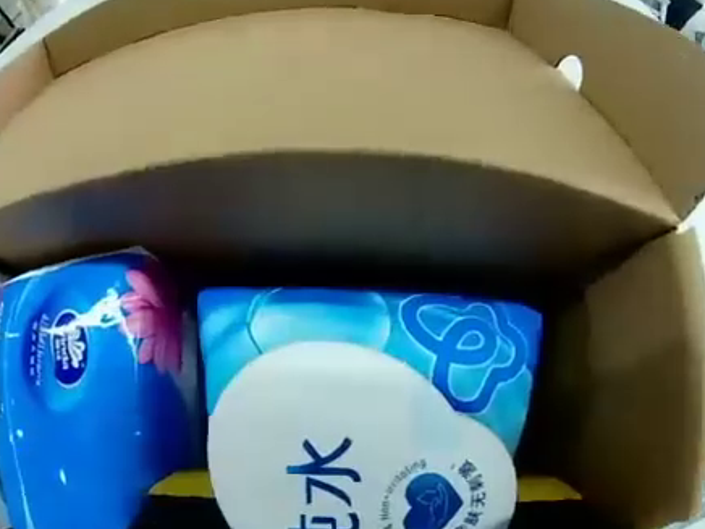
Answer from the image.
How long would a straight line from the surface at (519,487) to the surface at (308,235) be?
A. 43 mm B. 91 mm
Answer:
B
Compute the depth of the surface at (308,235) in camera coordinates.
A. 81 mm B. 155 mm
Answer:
A
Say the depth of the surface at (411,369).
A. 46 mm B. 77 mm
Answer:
B
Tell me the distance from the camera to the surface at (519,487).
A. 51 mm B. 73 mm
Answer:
B
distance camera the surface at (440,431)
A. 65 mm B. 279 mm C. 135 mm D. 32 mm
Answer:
A
